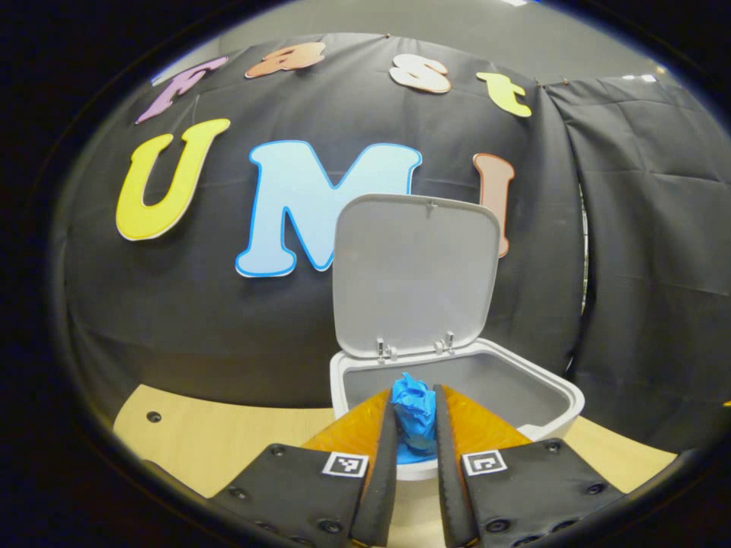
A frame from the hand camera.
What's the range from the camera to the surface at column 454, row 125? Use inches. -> 20.7 inches
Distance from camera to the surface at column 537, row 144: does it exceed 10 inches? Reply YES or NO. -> YES
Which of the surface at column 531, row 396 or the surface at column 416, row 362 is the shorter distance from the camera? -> the surface at column 531, row 396
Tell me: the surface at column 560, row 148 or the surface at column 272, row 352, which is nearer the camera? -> the surface at column 272, row 352
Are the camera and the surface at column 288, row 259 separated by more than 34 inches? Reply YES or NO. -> NO
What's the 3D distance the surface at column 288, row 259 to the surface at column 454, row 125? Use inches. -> 23.1 inches
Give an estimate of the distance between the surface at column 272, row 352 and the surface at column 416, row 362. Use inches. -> 13.7 inches
